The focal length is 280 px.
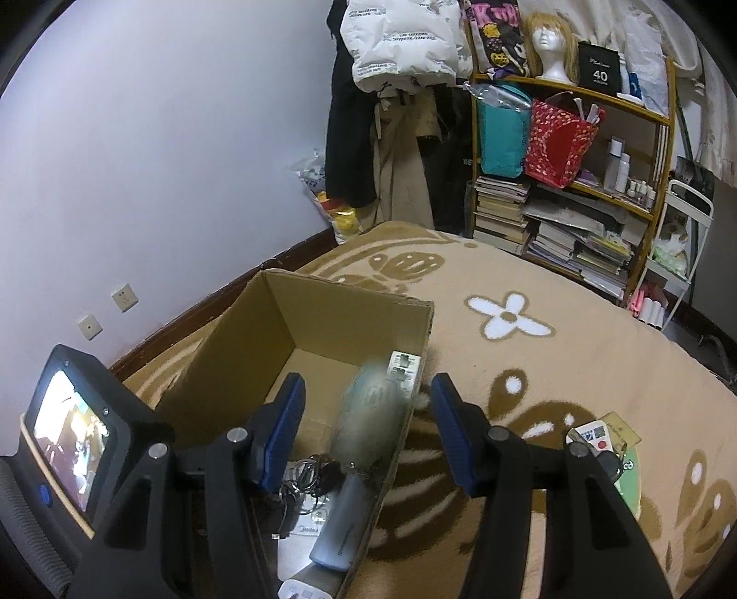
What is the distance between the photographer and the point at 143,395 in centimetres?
29.0

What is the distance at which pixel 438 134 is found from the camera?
91.5 cm

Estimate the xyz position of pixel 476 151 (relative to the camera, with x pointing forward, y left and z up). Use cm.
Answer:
(84.0, -37.8, 54.1)

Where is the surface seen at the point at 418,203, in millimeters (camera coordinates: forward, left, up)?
(1038, -192, 395)

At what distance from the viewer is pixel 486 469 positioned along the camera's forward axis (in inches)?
2.52

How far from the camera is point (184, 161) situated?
0.755 m

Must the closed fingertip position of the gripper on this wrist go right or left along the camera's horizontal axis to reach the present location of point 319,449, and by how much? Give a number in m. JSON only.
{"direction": "left", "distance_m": 0.044}

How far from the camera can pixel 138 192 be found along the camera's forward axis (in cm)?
68.6

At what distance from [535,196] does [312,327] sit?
38.71 inches

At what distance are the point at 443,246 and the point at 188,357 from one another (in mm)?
443

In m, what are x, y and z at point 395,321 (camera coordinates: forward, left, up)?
(0.213, -0.020, -0.011)

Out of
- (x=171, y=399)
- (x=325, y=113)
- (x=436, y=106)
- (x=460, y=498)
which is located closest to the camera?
(x=171, y=399)

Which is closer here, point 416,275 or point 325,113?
point 416,275

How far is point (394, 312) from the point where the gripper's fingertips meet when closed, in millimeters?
86

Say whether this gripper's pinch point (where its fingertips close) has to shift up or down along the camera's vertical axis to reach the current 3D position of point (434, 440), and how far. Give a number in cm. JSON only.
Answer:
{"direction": "down", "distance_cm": 8.0}

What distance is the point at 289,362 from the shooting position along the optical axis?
11.49 inches

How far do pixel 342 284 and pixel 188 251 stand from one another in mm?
1005

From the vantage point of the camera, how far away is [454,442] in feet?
0.264

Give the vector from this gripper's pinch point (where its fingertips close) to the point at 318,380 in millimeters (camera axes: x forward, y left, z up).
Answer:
(146, 52, -38)

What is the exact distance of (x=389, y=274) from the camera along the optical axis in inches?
16.57

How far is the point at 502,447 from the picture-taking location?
67 mm

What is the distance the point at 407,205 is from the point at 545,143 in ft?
1.915

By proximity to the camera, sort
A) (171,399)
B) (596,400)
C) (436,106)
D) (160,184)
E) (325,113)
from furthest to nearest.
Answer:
1. (325,113)
2. (436,106)
3. (160,184)
4. (596,400)
5. (171,399)

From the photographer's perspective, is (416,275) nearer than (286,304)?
No

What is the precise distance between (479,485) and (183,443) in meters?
0.203

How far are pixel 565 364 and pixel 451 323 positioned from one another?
0.144 m
